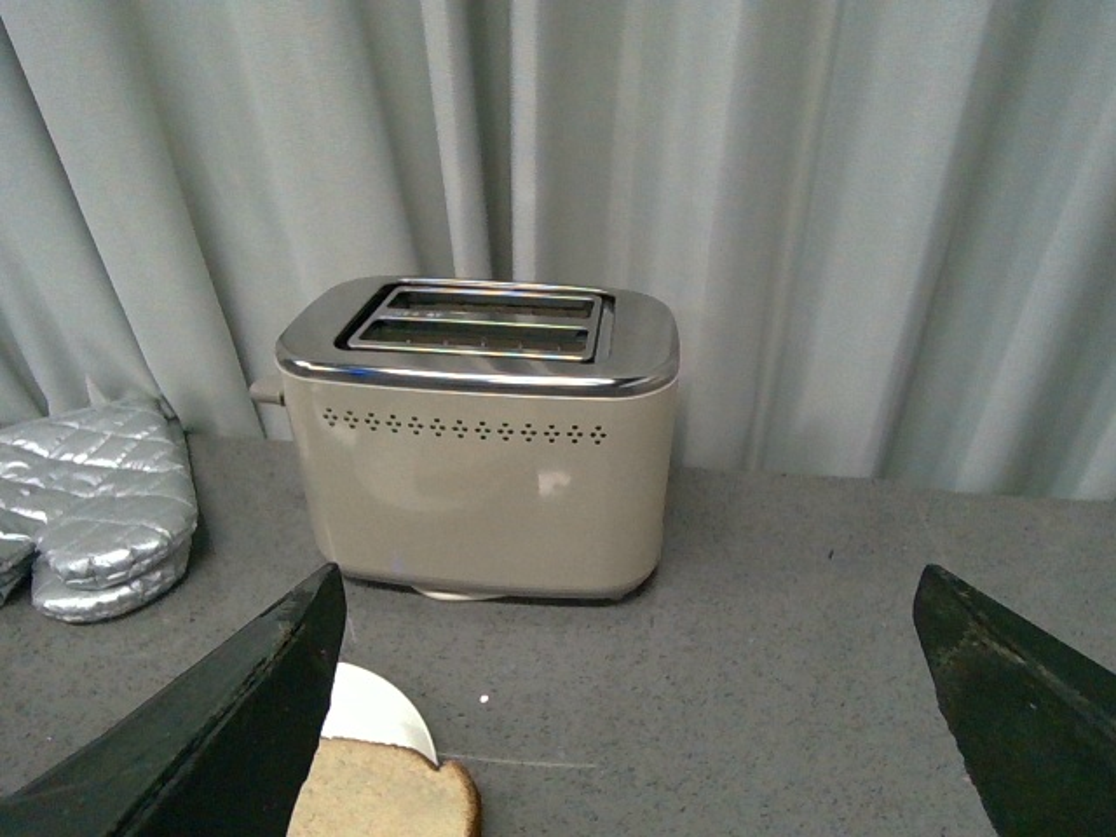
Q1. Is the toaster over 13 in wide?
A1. No

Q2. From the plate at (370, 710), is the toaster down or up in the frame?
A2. up

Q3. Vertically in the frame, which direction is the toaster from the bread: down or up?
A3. up

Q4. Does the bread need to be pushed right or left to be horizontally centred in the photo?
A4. right

